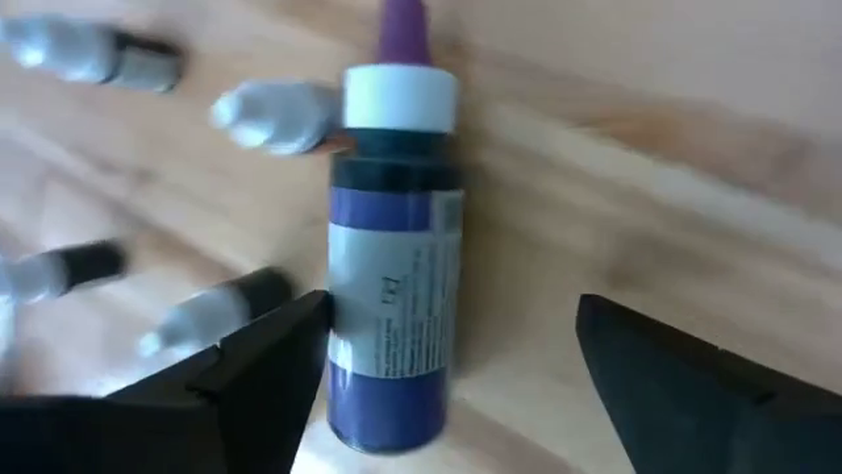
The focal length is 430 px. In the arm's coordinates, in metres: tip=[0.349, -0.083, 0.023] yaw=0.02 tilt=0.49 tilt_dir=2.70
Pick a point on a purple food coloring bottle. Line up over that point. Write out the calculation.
Purple food coloring bottle: at (388, 265)
Going straight down, the gripper lands at: (463, 314)
Gap right in the image: about -0.011 m
Gap up in the image: about 0.015 m
Image right, in the arm's axes = (cos(yaw), sin(yaw)) = (cos(0.02), sin(0.02)) = (1.000, 0.020)
Image up, in the arm's axes = (-sin(yaw), cos(yaw)) = (-0.020, 1.000)
Move = gap right * image right + gap up * image up = -0.011 * (1.000, 0.020) + 0.015 * (-0.020, 1.000) = (-0.011, 0.015) m
Target = tip + move = (0.349, -0.083) + (-0.011, 0.015) = (0.338, -0.068) m
Distance to move = sqrt((-0.011)^2 + 0.015^2) = 0.019 m
Lined up before moving (within 0.02 m)? 0.019 < 0.02, so yes
